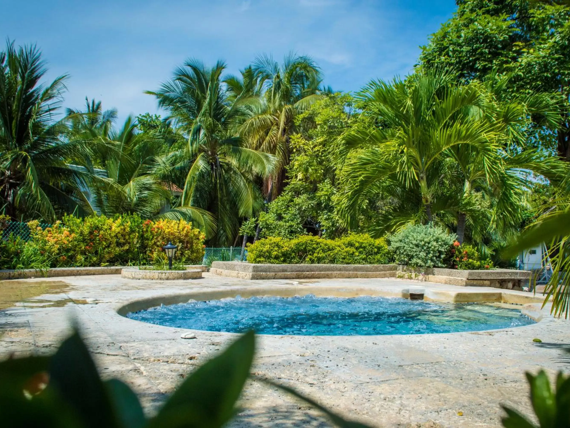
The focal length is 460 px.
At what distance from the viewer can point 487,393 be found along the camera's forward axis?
3058 millimetres

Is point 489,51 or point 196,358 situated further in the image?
point 489,51

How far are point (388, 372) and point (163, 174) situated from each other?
61.7 feet

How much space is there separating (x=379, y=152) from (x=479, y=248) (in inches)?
255

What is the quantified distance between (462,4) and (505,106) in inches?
304

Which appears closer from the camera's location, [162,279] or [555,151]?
[162,279]

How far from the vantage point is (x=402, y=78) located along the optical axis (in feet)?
44.9

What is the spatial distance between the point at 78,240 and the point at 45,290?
4256 millimetres

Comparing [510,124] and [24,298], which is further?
[510,124]

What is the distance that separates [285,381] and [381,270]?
34.4 feet

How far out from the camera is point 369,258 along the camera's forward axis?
13.5 metres

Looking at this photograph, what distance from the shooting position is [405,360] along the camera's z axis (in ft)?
12.8

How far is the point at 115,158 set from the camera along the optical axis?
17.0 metres

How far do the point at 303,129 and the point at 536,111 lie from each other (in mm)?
10616

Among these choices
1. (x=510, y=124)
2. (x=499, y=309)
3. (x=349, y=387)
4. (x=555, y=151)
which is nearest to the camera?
(x=349, y=387)

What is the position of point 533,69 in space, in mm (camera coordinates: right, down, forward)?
(7888, -4569, 14460)

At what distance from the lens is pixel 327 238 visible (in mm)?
18525

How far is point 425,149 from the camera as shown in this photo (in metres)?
13.1

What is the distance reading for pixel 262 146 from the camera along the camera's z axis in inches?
896

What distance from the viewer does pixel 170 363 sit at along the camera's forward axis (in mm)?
3541

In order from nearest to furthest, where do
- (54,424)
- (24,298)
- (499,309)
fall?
1. (54,424)
2. (24,298)
3. (499,309)

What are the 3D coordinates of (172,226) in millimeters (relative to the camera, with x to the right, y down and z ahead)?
(-3388, 363, 13982)

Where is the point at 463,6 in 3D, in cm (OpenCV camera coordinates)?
(689, -799, 1770)
